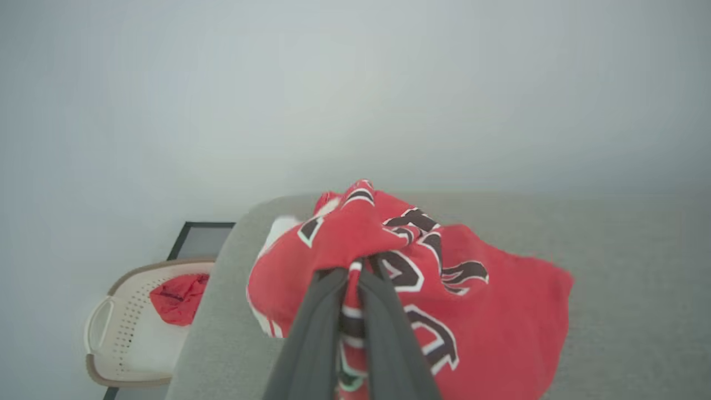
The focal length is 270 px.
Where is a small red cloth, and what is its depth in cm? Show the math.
Position in the image: (177, 296)
Endpoints: (166, 322), (183, 275)
Span in the image = sqrt((183 - 166)^2 + (322 - 275)^2) = 50 px
Actual span: about 10.3 cm
Distance from the camera = focal length * actual span / span in the image = 270 * 10.3 / 50 = 55.6 cm
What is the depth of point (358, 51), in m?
0.36
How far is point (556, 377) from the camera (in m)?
0.23
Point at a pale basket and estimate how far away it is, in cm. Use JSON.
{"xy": [100, 328], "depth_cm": 56.0}
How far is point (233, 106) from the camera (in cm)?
45.0
